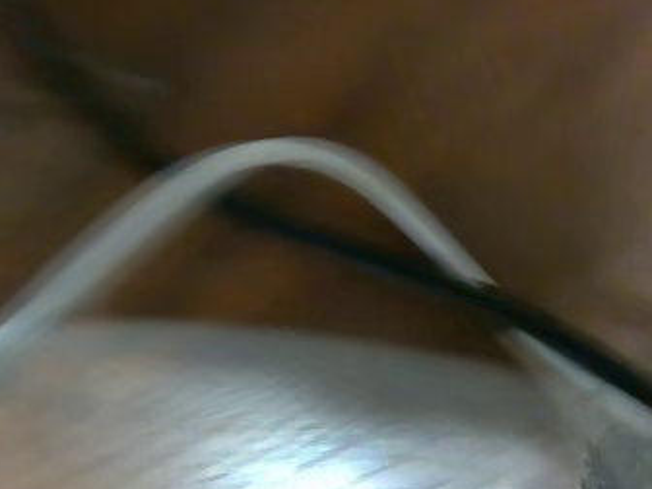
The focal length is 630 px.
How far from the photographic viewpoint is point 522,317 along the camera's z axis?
0.346 ft

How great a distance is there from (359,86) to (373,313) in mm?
36

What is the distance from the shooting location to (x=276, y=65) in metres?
0.100

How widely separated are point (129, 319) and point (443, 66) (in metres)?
0.066

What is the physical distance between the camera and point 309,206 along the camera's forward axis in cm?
10.3

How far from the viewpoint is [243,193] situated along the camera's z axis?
0.103 meters

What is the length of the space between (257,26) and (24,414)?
79 millimetres

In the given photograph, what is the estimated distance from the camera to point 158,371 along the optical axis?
0.352ft

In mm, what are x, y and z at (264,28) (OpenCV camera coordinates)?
(-10, -34, 99)

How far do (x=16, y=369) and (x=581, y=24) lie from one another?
109 mm

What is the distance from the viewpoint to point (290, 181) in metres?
0.102

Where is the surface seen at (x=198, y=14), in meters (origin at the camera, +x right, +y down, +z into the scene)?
(-0.020, -0.036, 0.098)

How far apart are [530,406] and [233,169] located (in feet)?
0.206

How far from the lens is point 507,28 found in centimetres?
9.9

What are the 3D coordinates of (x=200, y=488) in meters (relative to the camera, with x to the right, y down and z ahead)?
(-0.023, 0.044, 0.110)

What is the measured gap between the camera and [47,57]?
9.9 centimetres

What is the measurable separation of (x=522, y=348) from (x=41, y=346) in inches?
3.25

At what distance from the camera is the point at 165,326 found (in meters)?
0.106
